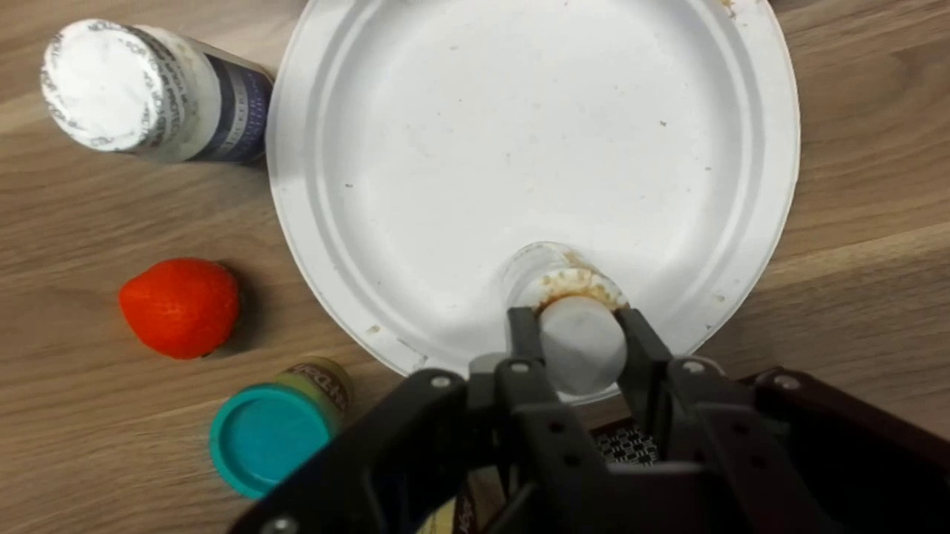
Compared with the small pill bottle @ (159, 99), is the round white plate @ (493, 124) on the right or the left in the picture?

right

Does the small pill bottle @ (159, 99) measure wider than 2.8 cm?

yes

